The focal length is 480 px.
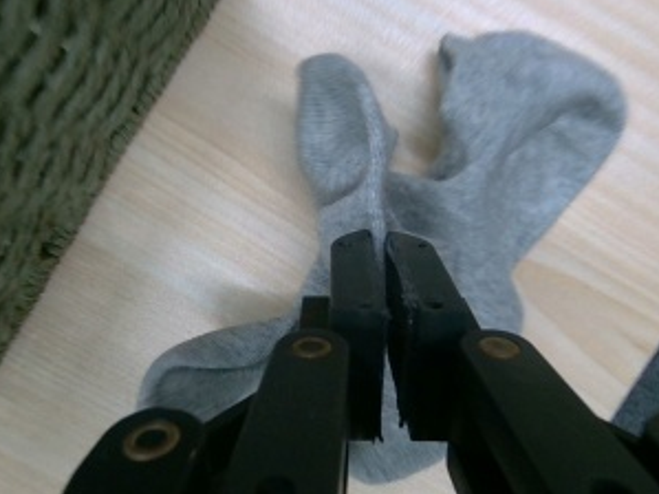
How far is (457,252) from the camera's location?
5.48 inches

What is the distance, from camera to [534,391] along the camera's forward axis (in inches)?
2.41

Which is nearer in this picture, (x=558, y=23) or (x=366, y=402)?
(x=366, y=402)

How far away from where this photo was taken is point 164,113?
0.155 m

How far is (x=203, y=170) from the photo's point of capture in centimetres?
15.7

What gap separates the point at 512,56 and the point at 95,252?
143mm

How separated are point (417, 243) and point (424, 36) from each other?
0.081 m

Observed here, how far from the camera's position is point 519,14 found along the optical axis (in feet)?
0.495

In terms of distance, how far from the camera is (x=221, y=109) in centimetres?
15.5

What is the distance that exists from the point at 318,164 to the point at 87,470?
0.330ft

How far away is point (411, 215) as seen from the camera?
139 mm

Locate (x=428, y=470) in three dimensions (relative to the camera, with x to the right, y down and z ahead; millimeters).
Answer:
(35, 78, 167)

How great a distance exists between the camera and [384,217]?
0.123 metres

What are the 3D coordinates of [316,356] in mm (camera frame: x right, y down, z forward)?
(-2, 16, 70)

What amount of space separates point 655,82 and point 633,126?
0.016 metres

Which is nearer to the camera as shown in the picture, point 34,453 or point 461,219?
point 461,219

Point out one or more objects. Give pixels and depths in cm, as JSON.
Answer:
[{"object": "grey sock", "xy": [485, 144], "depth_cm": 13.0}]

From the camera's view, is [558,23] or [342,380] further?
[558,23]
